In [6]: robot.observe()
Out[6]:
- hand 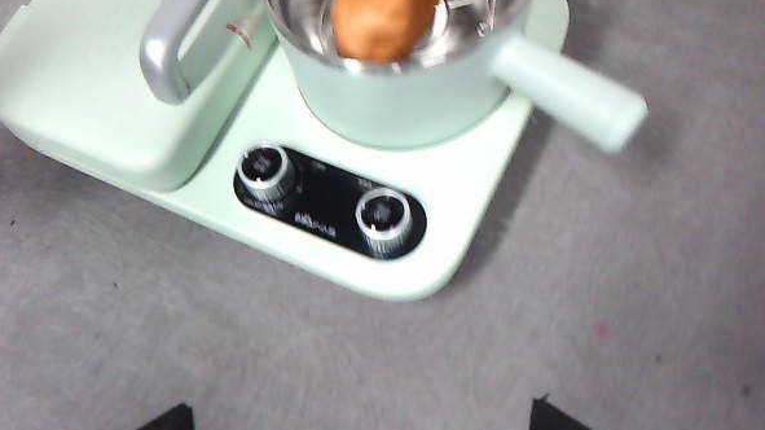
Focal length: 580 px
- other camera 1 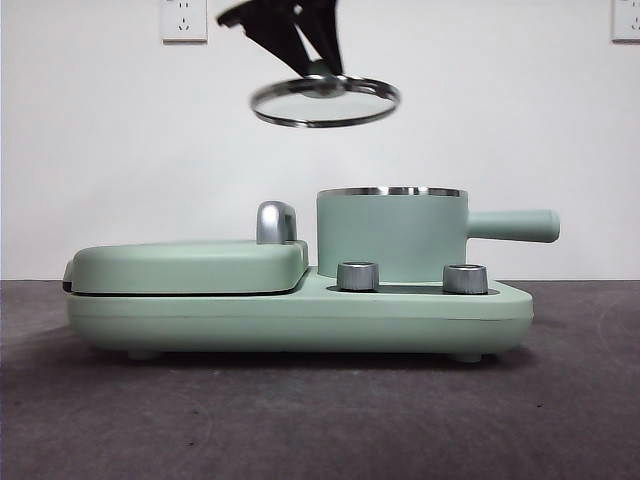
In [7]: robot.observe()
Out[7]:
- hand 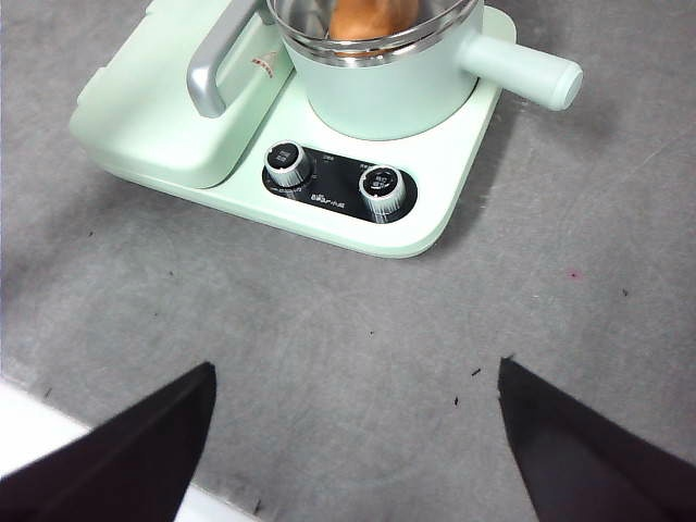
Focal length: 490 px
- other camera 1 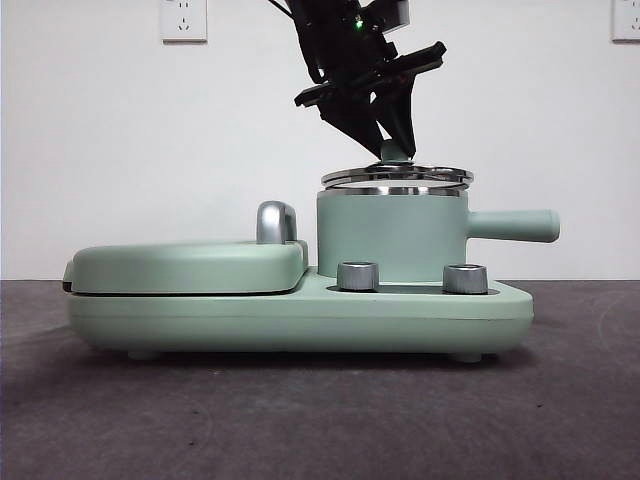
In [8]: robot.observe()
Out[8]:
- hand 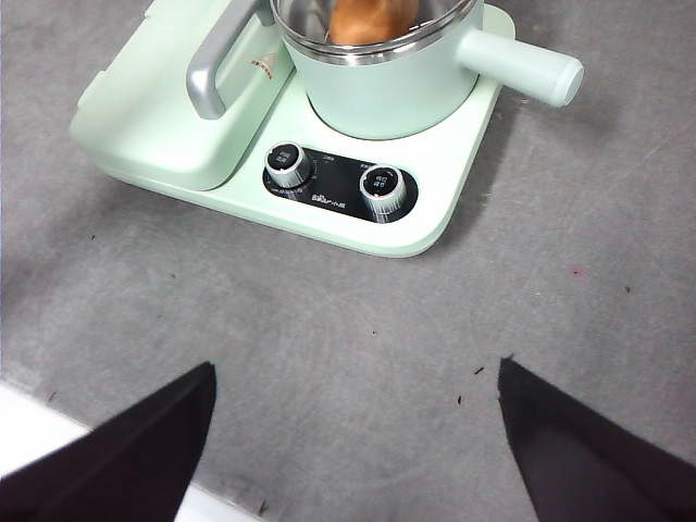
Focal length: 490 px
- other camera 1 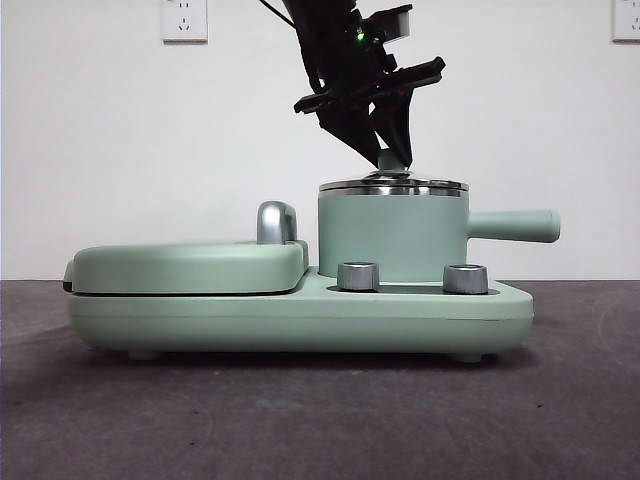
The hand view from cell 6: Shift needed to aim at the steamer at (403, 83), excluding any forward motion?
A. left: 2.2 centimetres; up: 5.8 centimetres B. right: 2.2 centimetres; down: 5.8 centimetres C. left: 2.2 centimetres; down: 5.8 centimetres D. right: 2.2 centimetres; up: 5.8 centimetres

D.

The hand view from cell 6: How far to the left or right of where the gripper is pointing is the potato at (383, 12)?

Right: 1.2 centimetres.

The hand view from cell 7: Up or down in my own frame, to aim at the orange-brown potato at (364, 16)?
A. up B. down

A.

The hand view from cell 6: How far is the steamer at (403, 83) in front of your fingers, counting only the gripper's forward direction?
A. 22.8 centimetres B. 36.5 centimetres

A.

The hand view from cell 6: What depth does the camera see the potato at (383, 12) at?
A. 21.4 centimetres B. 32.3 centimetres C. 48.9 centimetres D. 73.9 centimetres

B.

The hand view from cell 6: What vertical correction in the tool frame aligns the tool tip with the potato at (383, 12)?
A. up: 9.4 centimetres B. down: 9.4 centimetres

A.

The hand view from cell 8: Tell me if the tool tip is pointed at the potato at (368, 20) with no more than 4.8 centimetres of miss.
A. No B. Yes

A.

